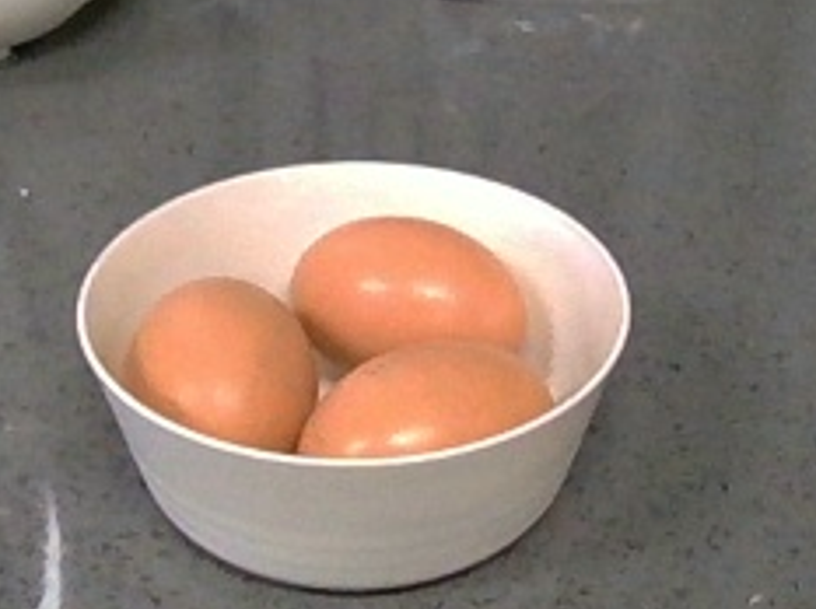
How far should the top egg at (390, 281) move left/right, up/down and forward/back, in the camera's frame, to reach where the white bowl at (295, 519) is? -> 1.8 centimetres to the left, 4.5 centimetres down, 5.6 centimetres back
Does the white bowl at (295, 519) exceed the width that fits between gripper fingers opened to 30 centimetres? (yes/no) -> no
